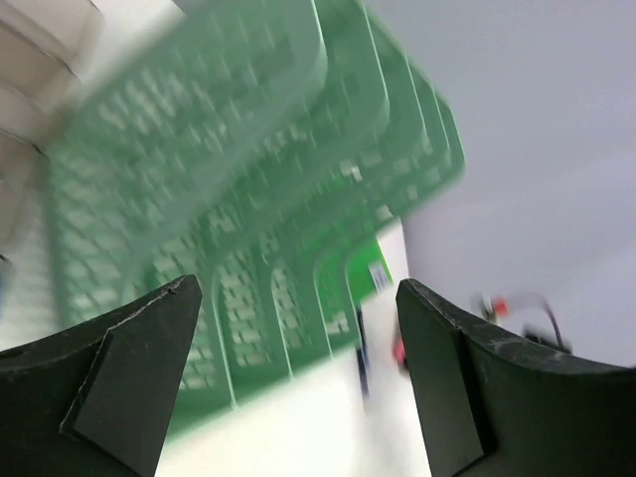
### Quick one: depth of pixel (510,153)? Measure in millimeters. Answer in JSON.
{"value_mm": 924}

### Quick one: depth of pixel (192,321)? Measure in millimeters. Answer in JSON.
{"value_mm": 145}

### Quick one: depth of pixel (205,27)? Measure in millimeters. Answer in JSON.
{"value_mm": 204}

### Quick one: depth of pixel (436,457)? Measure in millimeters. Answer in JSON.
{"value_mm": 104}

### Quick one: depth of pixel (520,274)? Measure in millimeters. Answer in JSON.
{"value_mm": 899}

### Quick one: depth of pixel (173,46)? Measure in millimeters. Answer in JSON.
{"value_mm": 213}

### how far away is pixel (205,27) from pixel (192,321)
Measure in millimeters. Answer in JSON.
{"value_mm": 155}

